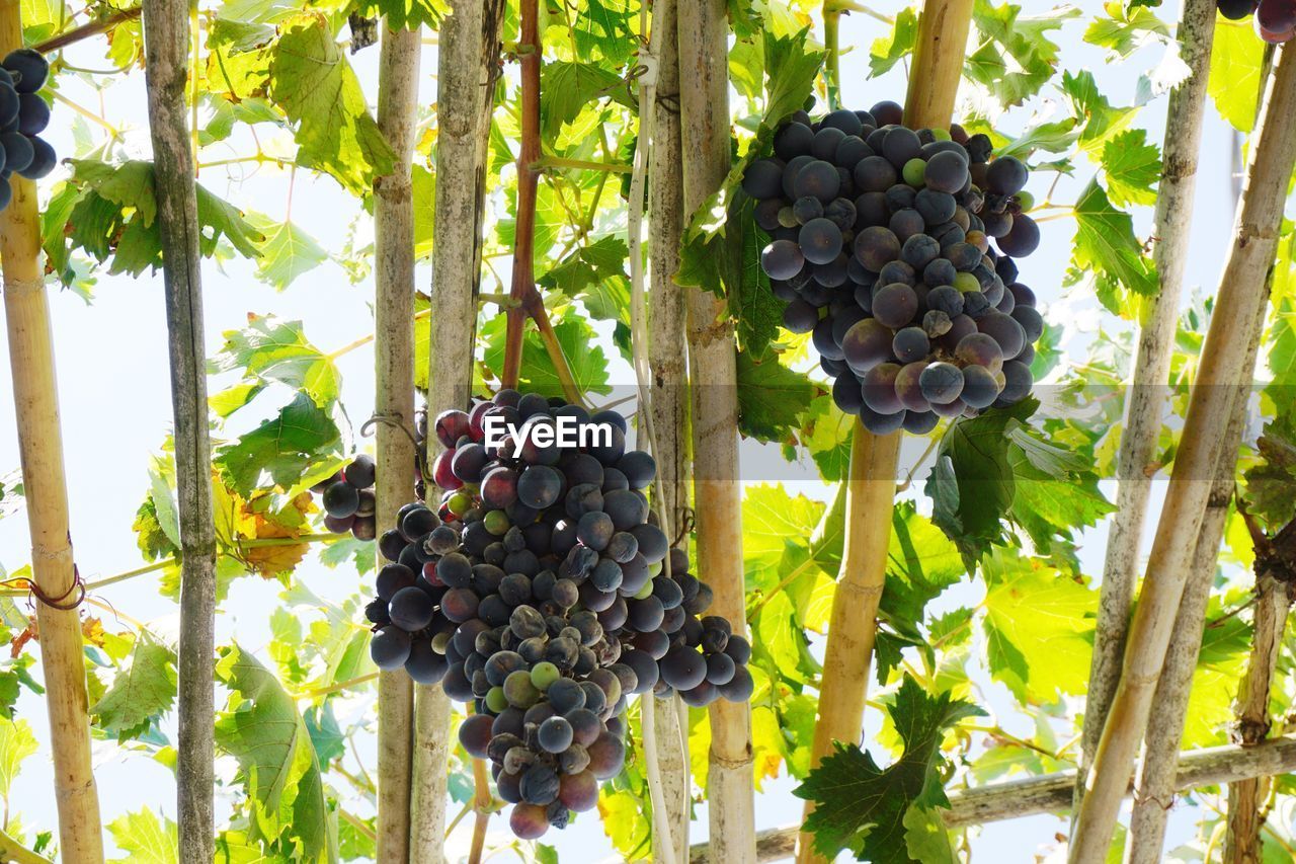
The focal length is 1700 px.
- Before I do anything, I need to know how wide the bunch of grapes at (545, 604) is. Tell me briefly.
- In reality, the bunch of grapes at (545, 604) is 172 mm wide.
- How far from the camera would you say the bunch of grapes at (545, 604) is? Tell me briefly.
- The z-distance from the camera to the bunch of grapes at (545, 604) is 884 mm.
